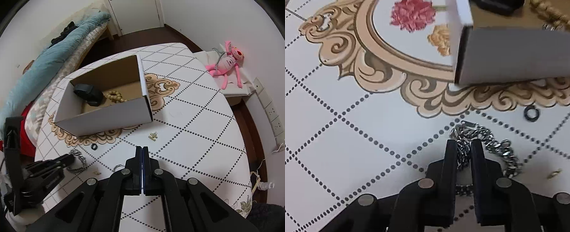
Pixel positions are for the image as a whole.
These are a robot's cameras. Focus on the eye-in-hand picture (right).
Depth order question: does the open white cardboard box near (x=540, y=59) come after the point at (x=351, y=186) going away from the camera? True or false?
False.

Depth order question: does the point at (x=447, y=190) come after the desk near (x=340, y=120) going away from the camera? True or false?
False.

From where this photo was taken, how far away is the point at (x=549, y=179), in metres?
The depth is 0.127 metres.

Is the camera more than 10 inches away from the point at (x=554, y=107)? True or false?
False.

